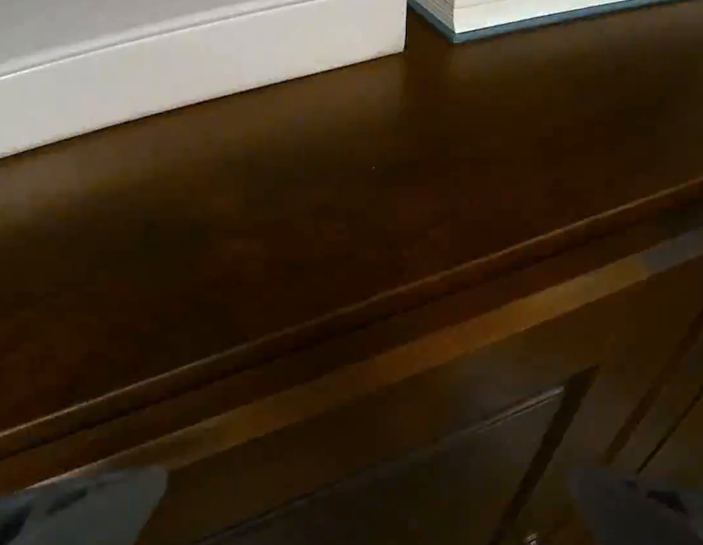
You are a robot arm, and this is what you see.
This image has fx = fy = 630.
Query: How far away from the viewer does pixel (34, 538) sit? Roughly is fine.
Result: 8 centimetres.
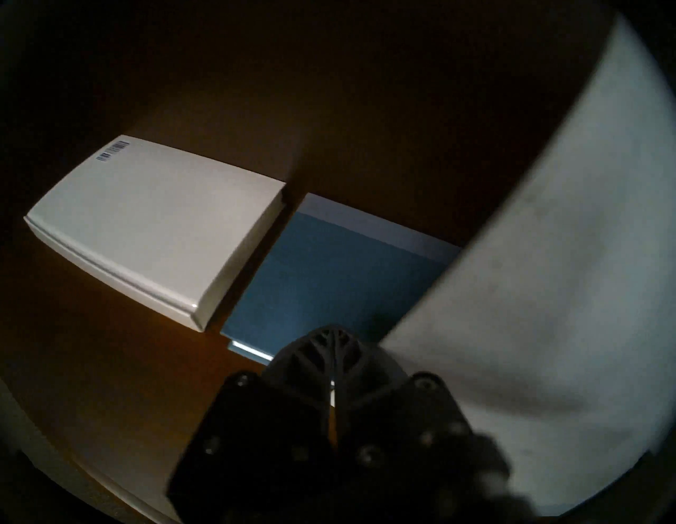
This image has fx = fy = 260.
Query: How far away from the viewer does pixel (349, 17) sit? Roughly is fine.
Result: 14 centimetres.
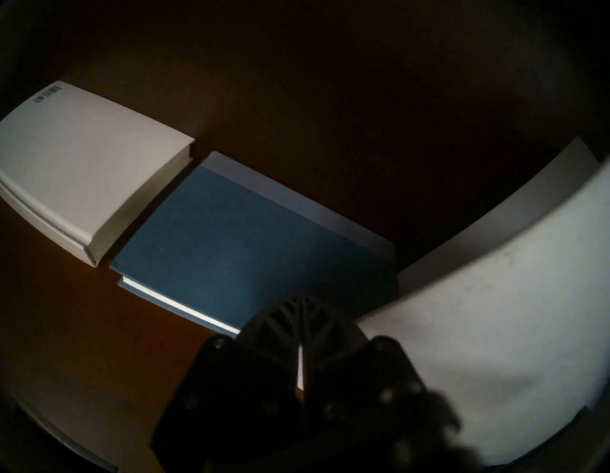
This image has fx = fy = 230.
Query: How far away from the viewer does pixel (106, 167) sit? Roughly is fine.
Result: 18 centimetres.
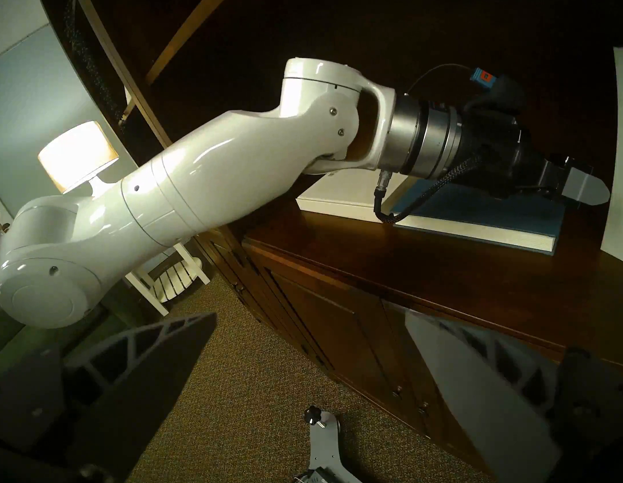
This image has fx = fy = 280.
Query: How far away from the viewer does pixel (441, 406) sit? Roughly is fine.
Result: 49 centimetres.
